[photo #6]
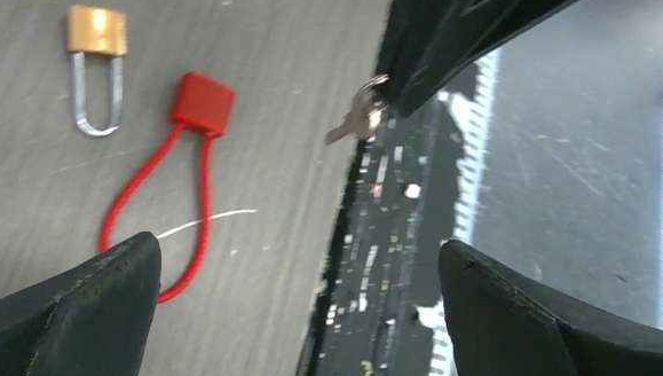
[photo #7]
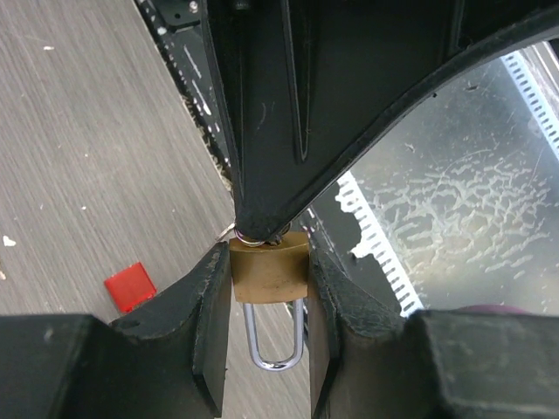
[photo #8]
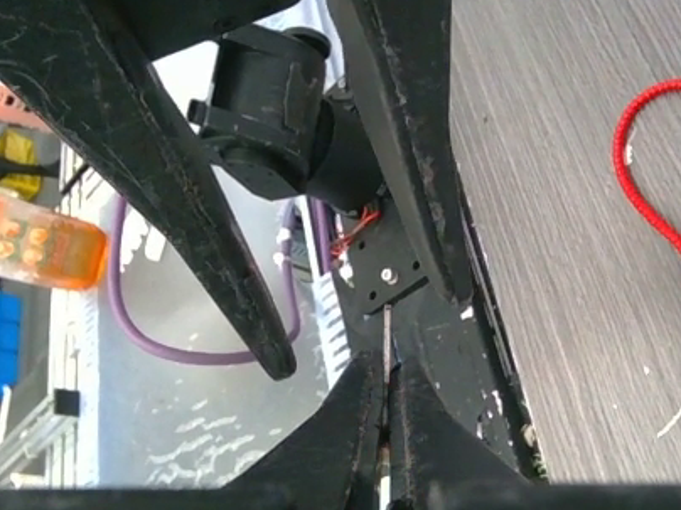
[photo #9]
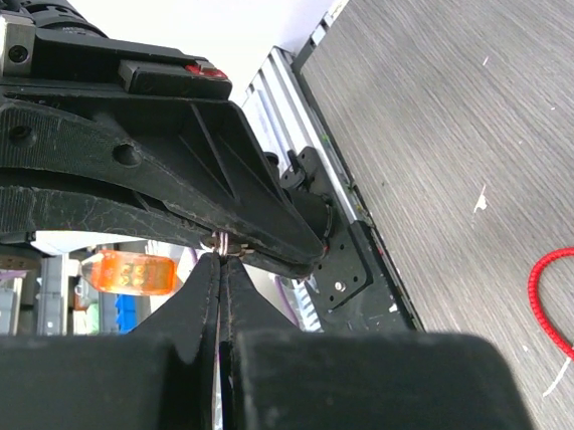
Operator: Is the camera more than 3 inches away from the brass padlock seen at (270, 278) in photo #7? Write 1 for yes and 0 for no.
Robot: 1
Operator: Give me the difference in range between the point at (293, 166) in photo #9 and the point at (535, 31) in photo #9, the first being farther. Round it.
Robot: about 8 inches
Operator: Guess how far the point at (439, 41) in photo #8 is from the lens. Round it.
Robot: about 5 inches
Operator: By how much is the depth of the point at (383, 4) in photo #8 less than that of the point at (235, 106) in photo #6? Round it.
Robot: 8 inches
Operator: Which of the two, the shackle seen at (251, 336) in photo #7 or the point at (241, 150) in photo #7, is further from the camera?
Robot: the shackle seen at (251, 336) in photo #7
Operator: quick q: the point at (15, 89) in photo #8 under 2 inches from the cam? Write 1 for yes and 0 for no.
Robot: 0
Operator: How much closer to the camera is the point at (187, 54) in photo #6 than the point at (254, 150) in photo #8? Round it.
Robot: 4 inches
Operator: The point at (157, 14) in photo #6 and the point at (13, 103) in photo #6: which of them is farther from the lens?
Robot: the point at (157, 14) in photo #6
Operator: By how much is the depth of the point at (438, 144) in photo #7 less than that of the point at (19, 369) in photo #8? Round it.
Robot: 115 inches
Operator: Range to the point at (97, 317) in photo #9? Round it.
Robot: about 139 inches
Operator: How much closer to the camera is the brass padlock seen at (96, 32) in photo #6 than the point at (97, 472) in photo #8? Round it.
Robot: 17 inches
